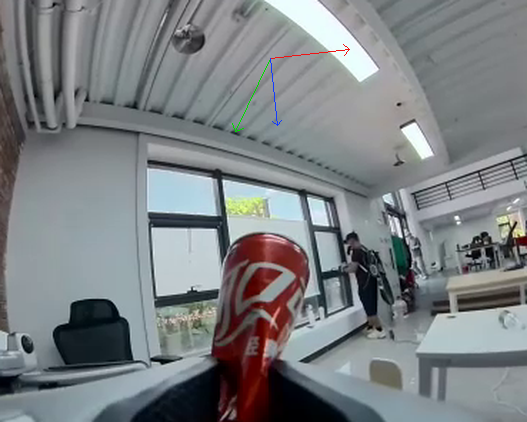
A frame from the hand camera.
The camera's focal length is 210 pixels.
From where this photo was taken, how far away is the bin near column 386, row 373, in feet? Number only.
3
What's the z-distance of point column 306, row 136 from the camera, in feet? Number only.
9
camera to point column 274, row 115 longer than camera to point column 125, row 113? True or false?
true
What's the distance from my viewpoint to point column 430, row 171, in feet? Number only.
12
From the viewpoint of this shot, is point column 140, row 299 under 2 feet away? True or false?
false
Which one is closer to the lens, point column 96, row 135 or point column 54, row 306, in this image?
point column 54, row 306
